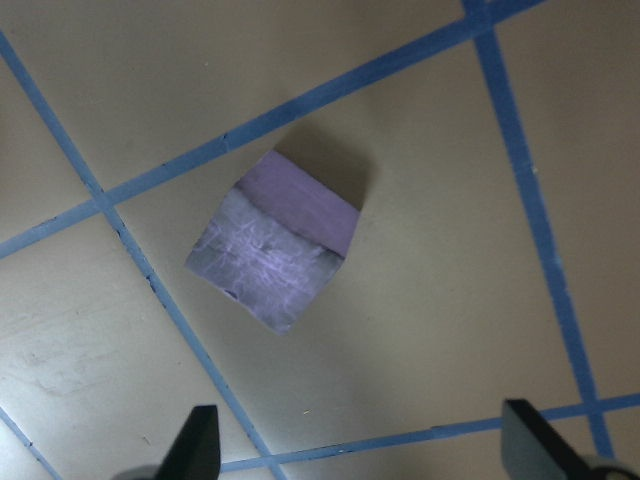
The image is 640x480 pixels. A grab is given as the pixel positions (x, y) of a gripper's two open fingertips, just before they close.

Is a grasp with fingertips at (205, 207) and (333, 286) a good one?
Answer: Yes

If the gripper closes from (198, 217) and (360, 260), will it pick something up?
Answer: Yes

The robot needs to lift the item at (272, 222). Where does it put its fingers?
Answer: [[210, 190], [341, 282]]

